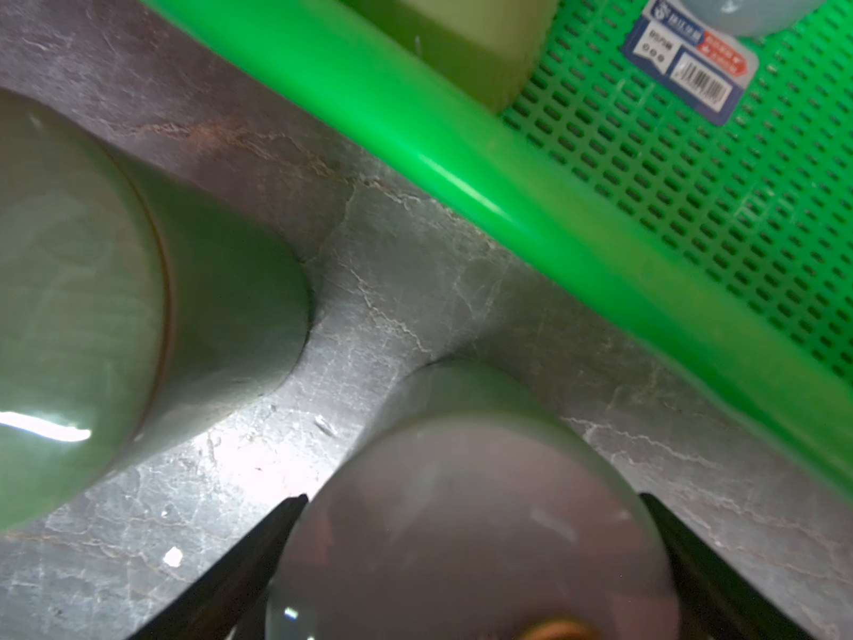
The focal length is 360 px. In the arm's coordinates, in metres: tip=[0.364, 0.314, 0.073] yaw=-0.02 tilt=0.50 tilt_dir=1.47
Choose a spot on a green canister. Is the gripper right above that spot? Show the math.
Green canister: at (56, 311)
Spot straight below the gripper: (463, 518)
Offset right in the image ~ -0.069 m
Offset up in the image ~ 0.049 m
Image right, in the arm's axes = (cos(yaw), sin(yaw)) = (cos(-0.02), sin(-0.02)) = (1.000, -0.020)
Image up, in the arm's axes = (-sin(yaw), cos(yaw)) = (0.020, 1.000)
Move = offset right * image right + offset up * image up = -0.069 * (1.000, -0.020) + 0.049 * (0.020, 1.000) = (-0.068, 0.050) m
Goal = tip + move = (0.364, 0.314) + (-0.068, 0.050) = (0.296, 0.364) m
Length of the move = sqrt((-0.068)**2 + 0.050**2) = 0.084 m
Lined up (within 0.02 m)? 0.084 >= 0.02, so no
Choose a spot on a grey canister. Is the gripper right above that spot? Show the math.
Grey canister: at (471, 526)
Spot straight below the gripper: (463, 518)
Offset right in the image ~ 0.000 m
Offset up in the image ~ 0.014 m, ignoring height (the point only appears below the landing spot because of the viewpoint)
Image right, in the arm's axes = (cos(yaw), sin(yaw)) = (cos(-0.02), sin(-0.02)) = (1.000, -0.020)
Image up, in the arm's axes = (-sin(yaw), cos(yaw)) = (0.020, 1.000)
Move = offset right * image right + offset up * image up = 0.000 * (1.000, -0.020) + 0.014 * (0.020, 1.000) = (0.000, 0.014) m
Goal = tip + move = (0.364, 0.314) + (0.000, 0.014) = (0.364, 0.328) m
Length of the move = sqrt(0.000**2 + 0.014**2) = 0.014 m
Lined up (within 0.02 m)? 0.014 < 0.02, so yes
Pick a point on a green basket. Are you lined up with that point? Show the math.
Green basket: at (511, 183)
Spot straight below the gripper: (463, 518)
Offset right in the image ~ 0.005 m
Offset up in the image ~ 0.066 m
Image right, in the arm's axes = (cos(yaw), sin(yaw)) = (cos(-0.02), sin(-0.02)) = (1.000, -0.020)
Image up, in the arm's axes = (-sin(yaw), cos(yaw)) = (0.020, 1.000)
Move = offset right * image right + offset up * image up = 0.005 * (1.000, -0.020) + 0.066 * (0.020, 1.000) = (0.006, 0.066) m
Goal = tip + move = (0.364, 0.314) + (0.006, 0.066) = (0.370, 0.380) m
Length of the move = sqrt(0.006**2 + 0.066**2) = 0.066 m
Lined up (within 0.02 m)? 0.066 >= 0.02, so no
